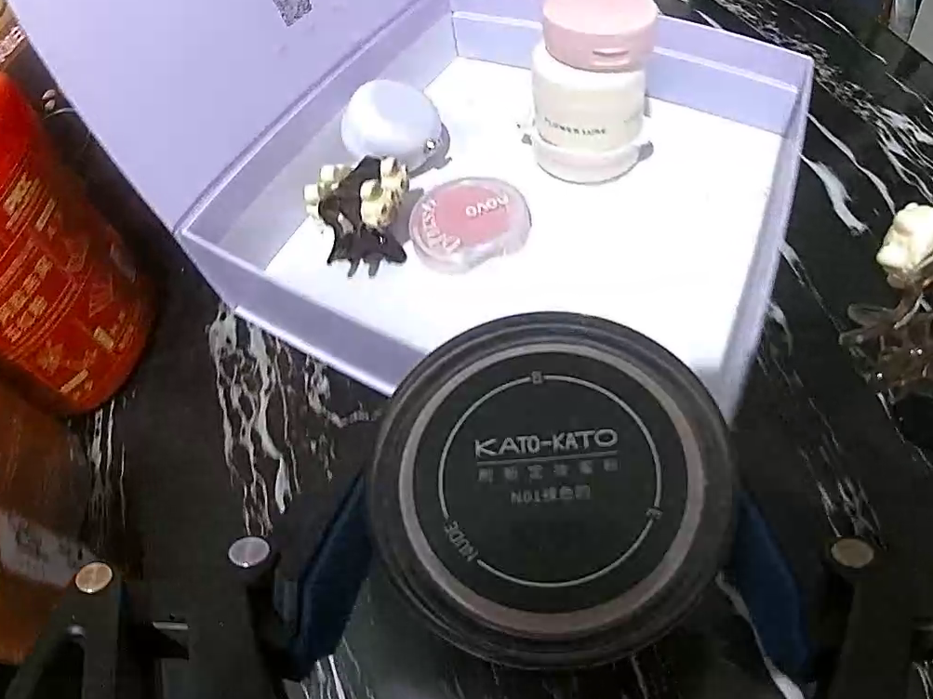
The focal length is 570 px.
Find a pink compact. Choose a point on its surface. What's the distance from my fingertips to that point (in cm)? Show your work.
Where the fingertips would meet: at (549, 431), depth ≈ 13.1 cm
Pink compact: at (464, 222), depth ≈ 25.9 cm
Forward = object depth - fingertip depth = 25.9 - 13.1 = 12.8 cm
Right of the fingertips ≈ -3.9 cm
Down from the fingertips ≈ -6.2 cm
Straight-line distance = √(forward² + right² + down²) = √(12.8² + (-3.9)² + (-6.2)²) = 14.7 cm
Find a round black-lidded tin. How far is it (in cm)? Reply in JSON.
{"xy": [552, 469], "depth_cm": 9.2}
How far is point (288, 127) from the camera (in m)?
0.24
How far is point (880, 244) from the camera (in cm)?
25.9
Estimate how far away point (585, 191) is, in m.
0.28
